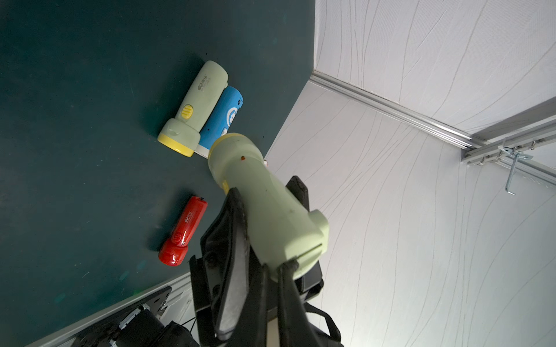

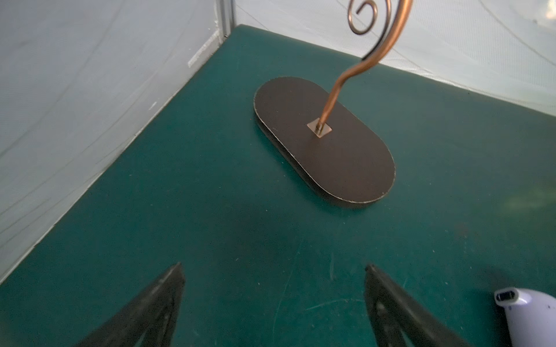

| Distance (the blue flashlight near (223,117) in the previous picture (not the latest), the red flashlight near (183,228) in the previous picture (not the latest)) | 210 mm. |
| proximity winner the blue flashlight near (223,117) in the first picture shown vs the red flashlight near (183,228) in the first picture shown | The blue flashlight. |
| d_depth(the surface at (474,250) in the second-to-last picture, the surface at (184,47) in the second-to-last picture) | 334 mm. |
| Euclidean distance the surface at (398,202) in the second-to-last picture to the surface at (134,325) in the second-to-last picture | 727 mm. |
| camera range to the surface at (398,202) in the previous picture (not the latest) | 621 mm. |
